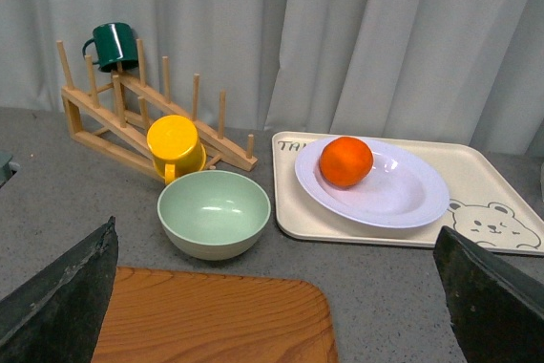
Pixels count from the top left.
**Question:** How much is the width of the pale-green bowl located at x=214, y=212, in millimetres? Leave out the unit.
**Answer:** 133

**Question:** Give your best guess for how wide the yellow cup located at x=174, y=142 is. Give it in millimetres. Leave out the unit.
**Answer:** 64

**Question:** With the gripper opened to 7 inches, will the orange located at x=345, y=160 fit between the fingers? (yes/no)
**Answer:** Yes.

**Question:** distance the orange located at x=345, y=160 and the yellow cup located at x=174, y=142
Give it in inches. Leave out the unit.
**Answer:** 9.8

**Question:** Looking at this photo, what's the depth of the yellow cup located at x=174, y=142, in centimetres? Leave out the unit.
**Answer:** 49.8

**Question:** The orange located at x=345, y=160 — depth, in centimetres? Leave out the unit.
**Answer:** 55.5

